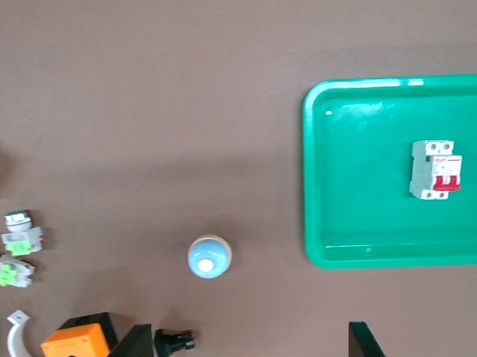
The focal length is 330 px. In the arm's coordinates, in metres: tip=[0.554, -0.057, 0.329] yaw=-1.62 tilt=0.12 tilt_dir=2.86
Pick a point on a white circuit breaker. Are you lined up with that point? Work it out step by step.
White circuit breaker: pixel (436, 168)
Spot straight below the gripper: (268, 195)
Offset right in the image ~ 0.213 m
Offset up in the image ~ 0.046 m
Image right, in the arm's axes = (cos(yaw), sin(yaw)) = (cos(-1.62), sin(-1.62)) = (-0.049, -0.999)
Image up, in the arm's axes = (-sin(yaw), cos(yaw)) = (0.999, -0.049)
Move = offset right * image right + offset up * image up = 0.213 * (-0.049, -0.999) + 0.046 * (0.999, -0.049) = (0.036, -0.215) m
New position = tip + move = (0.554, -0.057) + (0.036, -0.215) = (0.590, -0.272) m
Distance to move = sqrt(0.036**2 + (-0.215)**2) = 0.218 m
Lined up (within 0.02 m)? 0.218 >= 0.02, so no
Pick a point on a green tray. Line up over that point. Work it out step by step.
Green tray: pixel (365, 221)
Spot straight below the gripper: (268, 195)
Offset right in the image ~ 0.144 m
Offset up in the image ~ -0.042 m
Image right, in the arm's axes = (cos(yaw), sin(yaw)) = (cos(-1.62), sin(-1.62)) = (-0.049, -0.999)
Image up, in the arm's axes = (-sin(yaw), cos(yaw)) = (0.999, -0.049)
Move = offset right * image right + offset up * image up = 0.144 * (-0.049, -0.999) + (-0.042) * (0.999, -0.049) = (-0.049, -0.142) m
New position = tip + move = (0.554, -0.057) + (-0.049, -0.142) = (0.505, -0.199) m
Distance to move = sqrt((-0.049)**2 + (-0.142)**2) = 0.150 m
Lined up to begin with (within 0.02 m)? 0.150 >= 0.02, so no
